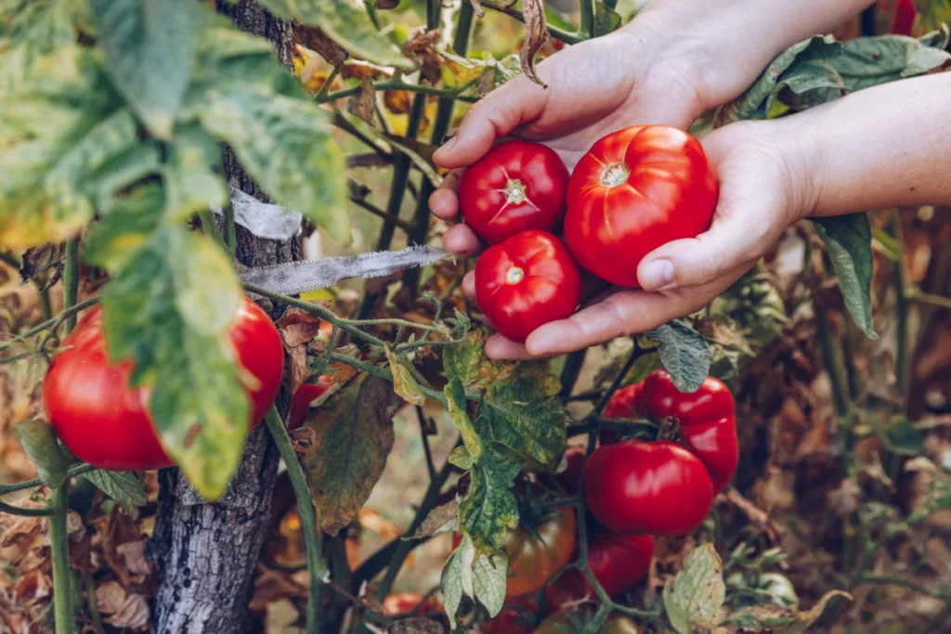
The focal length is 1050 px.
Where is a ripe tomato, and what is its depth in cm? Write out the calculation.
Pixel: (124, 407)
Endpoints: (46, 415), (282, 351)
Span in the image = sqrt((282 - 46)^2 + (415 - 351)^2) = 245 px
Physical span: about 10.5 cm
Distance from the camera = focal length * physical span / span in the image = 1050 * 10.5 / 245 = 45.0 cm
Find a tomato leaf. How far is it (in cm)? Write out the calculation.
Pixel: (183, 350)
Endpoints: (156, 232), (214, 498)
Span in the image = sqrt((214 - 156)^2 + (498 - 232)^2) = 272 px
Physical span: about 9.1 cm
Distance from the camera = focal length * physical span / span in the image = 1050 * 9.1 / 272 = 35.1 cm
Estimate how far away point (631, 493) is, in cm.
65.9
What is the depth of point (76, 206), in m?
0.362
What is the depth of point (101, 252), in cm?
35.5
